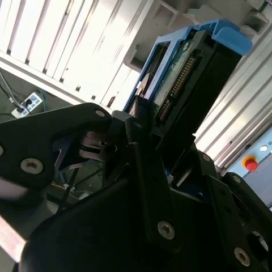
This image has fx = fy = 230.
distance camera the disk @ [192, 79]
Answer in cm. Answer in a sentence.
The range from the camera to the disk @ [192, 79] is 10.8 cm.
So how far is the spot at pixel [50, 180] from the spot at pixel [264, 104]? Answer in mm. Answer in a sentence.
The distance separating the spot at pixel [50, 180] and the spot at pixel [264, 104] is roughly 570 mm.
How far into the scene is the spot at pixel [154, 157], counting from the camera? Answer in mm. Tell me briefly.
The spot at pixel [154, 157] sits 94 mm from the camera.
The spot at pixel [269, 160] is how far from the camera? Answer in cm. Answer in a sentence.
The spot at pixel [269, 160] lies at roughly 55.9 cm from the camera.
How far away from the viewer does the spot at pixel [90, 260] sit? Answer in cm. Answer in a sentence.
From the viewpoint of this photo, the spot at pixel [90, 260] is 5.6 cm away.
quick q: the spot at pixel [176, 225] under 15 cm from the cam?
yes
